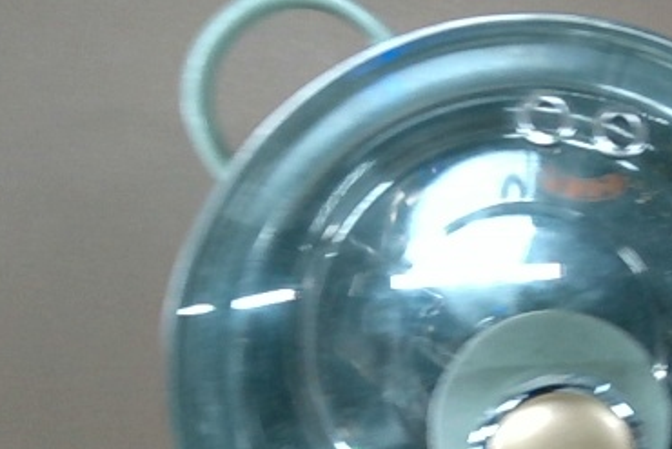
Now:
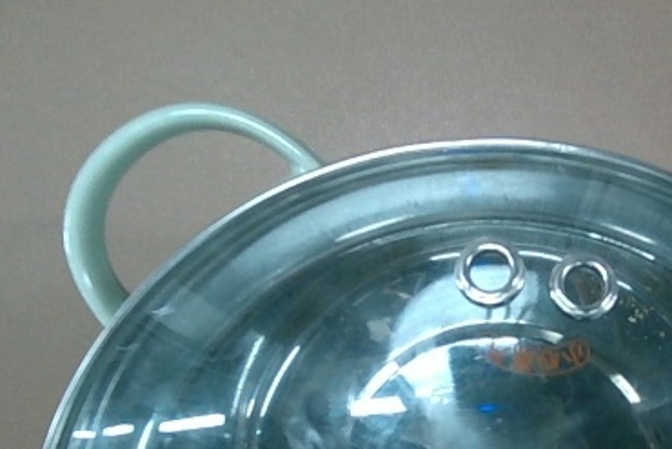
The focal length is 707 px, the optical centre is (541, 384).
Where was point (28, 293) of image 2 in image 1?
[97, 179]
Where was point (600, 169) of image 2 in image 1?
[632, 45]
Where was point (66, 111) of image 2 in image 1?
[130, 10]
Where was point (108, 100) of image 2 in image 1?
[169, 0]
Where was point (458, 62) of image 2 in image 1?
out of view
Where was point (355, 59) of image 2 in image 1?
out of view
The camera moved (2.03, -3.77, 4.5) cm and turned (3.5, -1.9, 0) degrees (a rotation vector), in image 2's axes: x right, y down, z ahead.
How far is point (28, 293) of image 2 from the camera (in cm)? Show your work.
Same point in image 1: (97, 179)
Lens distortion: too large to triangulate
Depth by eye ≈ 29.8 cm
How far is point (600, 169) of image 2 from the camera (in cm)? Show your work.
Same point in image 1: (632, 45)
Lens distortion: small
Corrected for the turn = (632, 45) rotated by (-3.5, 1.9, 0) degrees = (653, 95)
Shift in y = 95 - 169 = -74 px
Pixels from centre = 95 - 384 = -289 px
Depth = (focal length * move down - pixels from centre * move ahead) / shift = (707 * (-3.77) - (-289) * 4.5) / (-74) = (-2665.39 - (-1300.5)) / (-74) = -1364.89 / (-74) = 18.4 cm
